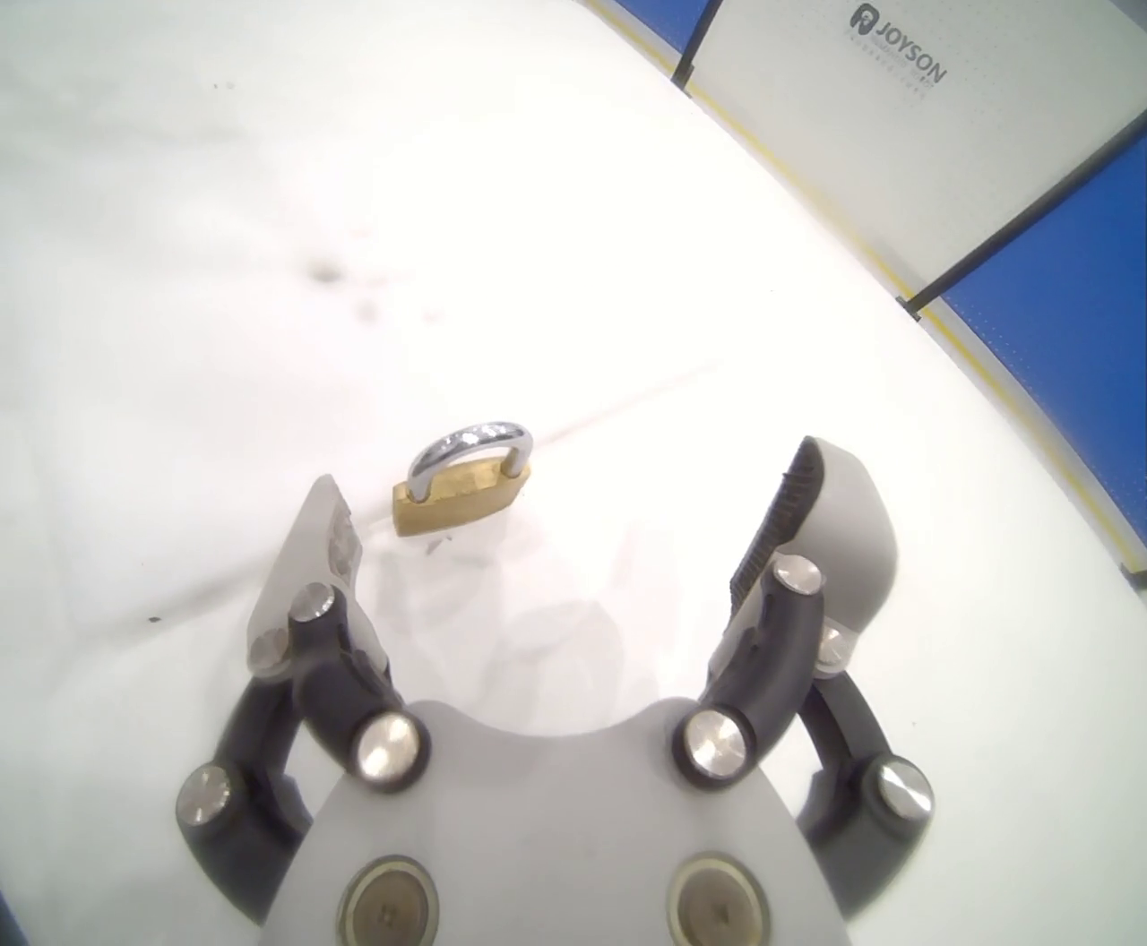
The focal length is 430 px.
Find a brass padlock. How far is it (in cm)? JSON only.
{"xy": [461, 489], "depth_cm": 14.4}
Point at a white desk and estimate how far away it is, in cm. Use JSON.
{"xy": [223, 177], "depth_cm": 19.9}
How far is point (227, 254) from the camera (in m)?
0.183
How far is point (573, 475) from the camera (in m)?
0.196
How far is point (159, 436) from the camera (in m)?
0.147
